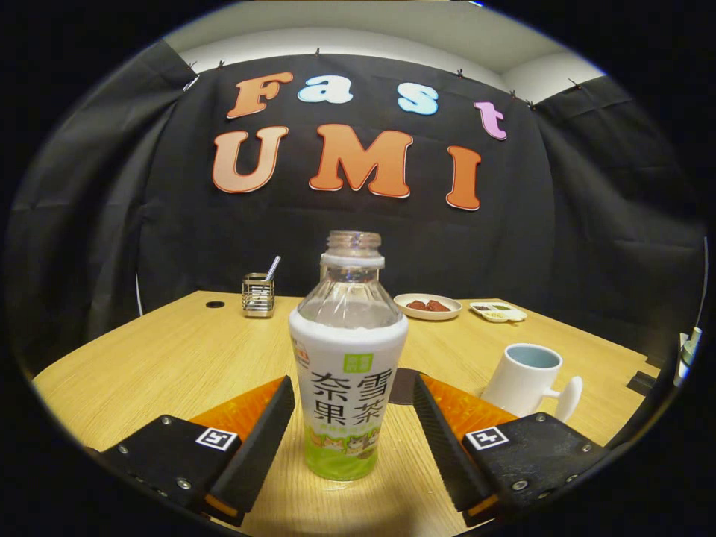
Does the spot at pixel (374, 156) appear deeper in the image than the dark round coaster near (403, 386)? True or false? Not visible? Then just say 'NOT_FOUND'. True.
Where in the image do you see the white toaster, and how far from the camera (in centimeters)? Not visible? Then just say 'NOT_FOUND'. NOT_FOUND
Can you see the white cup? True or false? True.
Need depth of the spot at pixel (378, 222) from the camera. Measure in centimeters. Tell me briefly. Approximately 75 cm.
